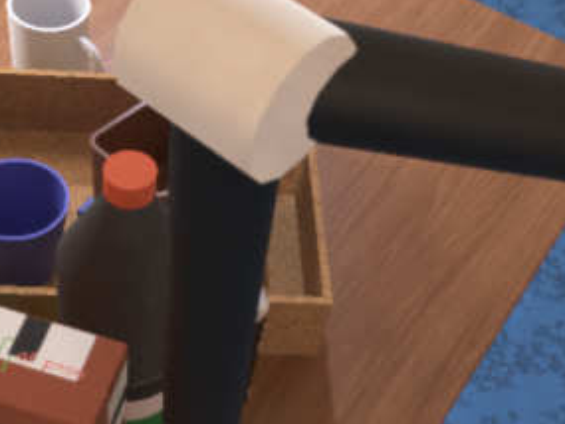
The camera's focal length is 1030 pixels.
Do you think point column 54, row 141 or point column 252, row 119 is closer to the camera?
Point column 252, row 119, it seems.

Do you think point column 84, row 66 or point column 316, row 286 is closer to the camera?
Point column 316, row 286, it seems.

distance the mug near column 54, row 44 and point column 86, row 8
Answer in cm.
roughly 5.5 cm

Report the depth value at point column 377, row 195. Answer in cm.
Somewhere near 101.8 cm.

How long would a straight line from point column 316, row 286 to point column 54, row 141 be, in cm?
Approximately 31.4 cm.

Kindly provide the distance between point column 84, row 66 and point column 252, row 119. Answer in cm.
Approximately 75.1 cm.

